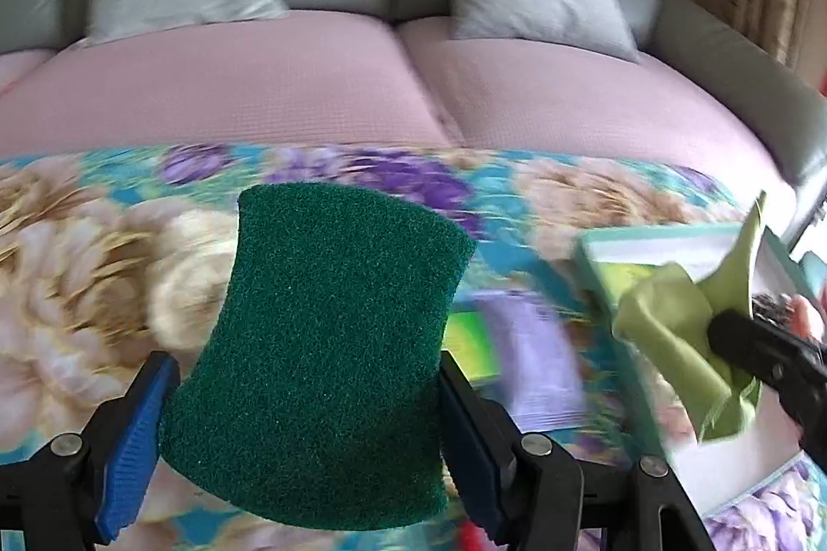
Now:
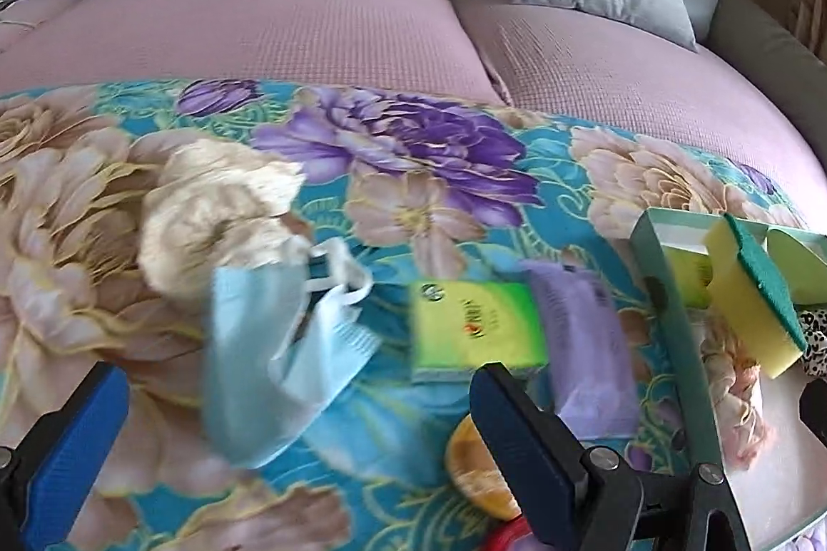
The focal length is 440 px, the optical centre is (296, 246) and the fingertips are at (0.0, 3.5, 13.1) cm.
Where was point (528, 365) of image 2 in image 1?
[482, 377]
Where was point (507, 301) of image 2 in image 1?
[461, 328]
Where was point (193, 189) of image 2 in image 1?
[190, 259]
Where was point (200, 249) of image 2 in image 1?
[200, 309]
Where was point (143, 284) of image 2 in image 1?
[155, 342]
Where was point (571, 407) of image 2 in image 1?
[523, 409]
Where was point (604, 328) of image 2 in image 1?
[548, 339]
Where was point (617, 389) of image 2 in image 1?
[564, 388]
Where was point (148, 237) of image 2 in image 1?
[156, 302]
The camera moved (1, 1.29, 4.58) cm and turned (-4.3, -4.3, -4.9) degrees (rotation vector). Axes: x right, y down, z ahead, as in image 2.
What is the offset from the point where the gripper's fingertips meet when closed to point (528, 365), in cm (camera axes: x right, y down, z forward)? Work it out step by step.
Match in image 1: (482, 377)
Lens distortion: too large to triangulate
Estimated depth ≈ 17.2 cm
Right of the camera ≈ 10.4 cm
Down from the camera ≈ 5.3 cm
Offset = (right, down, depth) − fingertips = (10.4, 5.3, 17.2) − (0.0, 3.5, 13.1) = (10.4, 1.8, 4.1) cm
Would the fingertips close on that exact spot? no
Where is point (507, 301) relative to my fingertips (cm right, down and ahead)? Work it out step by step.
Match in image 1: (461, 328)
Lens distortion: too large to triangulate
Estimated depth ≈ 19.2 cm
Right of the camera ≈ 10.1 cm
Down from the camera ≈ 2.7 cm
Offset = (right, down, depth) − fingertips = (10.1, 2.7, 19.2) − (0.0, 3.5, 13.1) = (10.1, -0.8, 6.1) cm
Would the fingertips close on that exact spot? no
